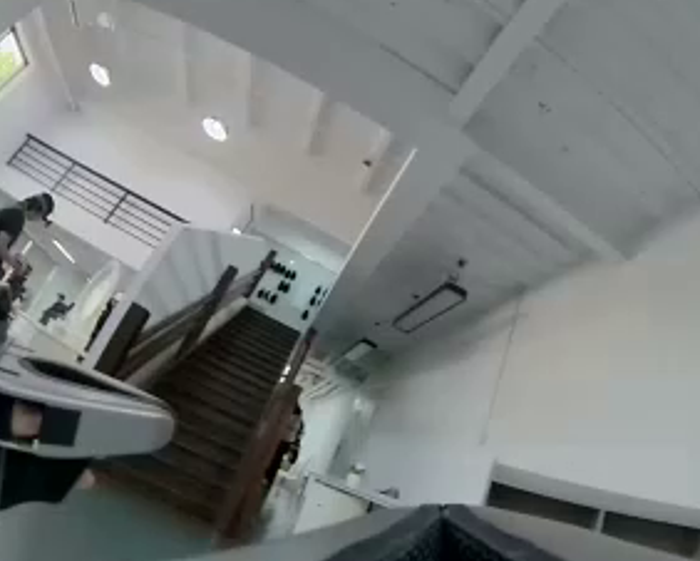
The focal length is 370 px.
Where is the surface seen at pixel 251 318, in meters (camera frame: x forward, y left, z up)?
(6.662, 1.722, -0.648)

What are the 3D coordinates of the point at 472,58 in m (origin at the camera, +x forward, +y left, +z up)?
(1.493, -0.490, 0.997)

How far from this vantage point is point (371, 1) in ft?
4.906

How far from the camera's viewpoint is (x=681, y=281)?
4.123 ft

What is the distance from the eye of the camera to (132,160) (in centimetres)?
684.5

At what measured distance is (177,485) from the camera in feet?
8.982

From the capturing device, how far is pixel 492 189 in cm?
205.6

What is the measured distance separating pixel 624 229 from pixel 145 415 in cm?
230.6

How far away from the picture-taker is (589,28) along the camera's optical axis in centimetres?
113.1

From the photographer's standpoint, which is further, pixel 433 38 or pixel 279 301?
pixel 279 301

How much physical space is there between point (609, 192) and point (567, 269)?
2.348 feet

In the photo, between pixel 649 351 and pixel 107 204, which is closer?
pixel 649 351

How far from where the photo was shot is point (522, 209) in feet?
6.744

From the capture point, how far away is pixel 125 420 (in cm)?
17.7

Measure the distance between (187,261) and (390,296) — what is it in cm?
199.8

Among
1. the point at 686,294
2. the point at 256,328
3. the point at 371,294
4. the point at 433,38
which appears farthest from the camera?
the point at 256,328

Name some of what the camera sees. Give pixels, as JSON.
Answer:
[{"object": "hutch", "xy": [651, 522]}]

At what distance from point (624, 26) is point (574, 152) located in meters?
0.660
